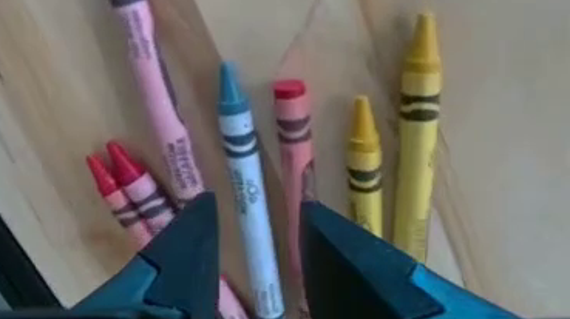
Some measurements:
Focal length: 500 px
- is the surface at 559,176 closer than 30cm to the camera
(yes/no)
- yes
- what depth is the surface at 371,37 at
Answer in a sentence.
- Looking through the camera, the surface at 371,37 is about 12.3cm away.
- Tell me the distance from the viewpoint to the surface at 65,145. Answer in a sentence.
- The depth of the surface at 65,145 is 14.6cm.
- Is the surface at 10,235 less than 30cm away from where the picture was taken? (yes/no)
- yes
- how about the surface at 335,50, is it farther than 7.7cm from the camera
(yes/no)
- yes
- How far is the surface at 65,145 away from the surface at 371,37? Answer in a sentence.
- The estimated distance from the surface at 371,37 to the surface at 65,145 is 9.4cm.
